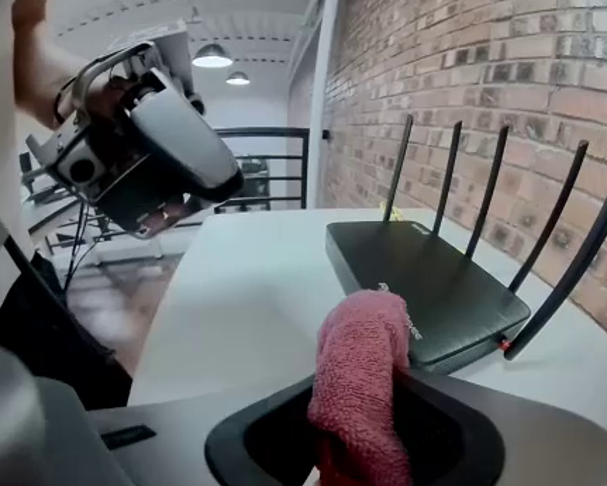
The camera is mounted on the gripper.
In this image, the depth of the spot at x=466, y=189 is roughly 42.7 centimetres.
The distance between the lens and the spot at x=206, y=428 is 12.4 centimetres.
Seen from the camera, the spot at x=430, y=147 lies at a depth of 55.4 centimetres.
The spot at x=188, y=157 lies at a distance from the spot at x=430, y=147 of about 67.8 centimetres.
